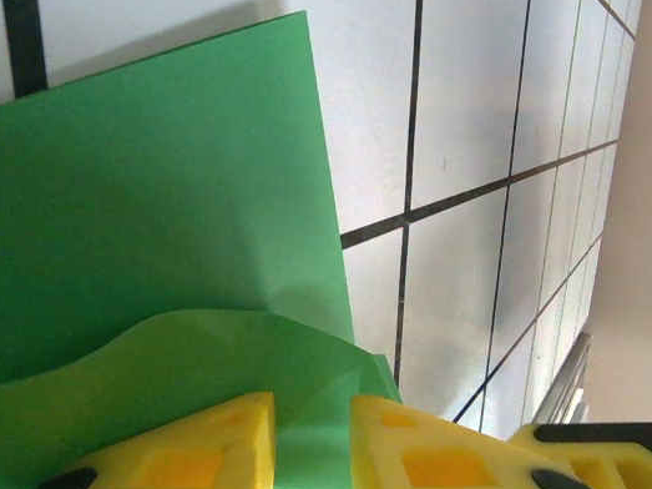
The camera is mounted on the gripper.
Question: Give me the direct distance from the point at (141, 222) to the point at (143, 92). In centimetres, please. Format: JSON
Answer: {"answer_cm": 2}

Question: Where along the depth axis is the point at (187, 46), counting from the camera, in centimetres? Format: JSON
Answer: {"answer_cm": 7}

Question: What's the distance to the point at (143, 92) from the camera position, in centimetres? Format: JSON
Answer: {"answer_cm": 7}

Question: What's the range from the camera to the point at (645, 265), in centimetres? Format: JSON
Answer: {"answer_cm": 59}

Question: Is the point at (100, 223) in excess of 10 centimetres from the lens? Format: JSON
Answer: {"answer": false}

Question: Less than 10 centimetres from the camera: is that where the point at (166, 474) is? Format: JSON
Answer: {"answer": true}

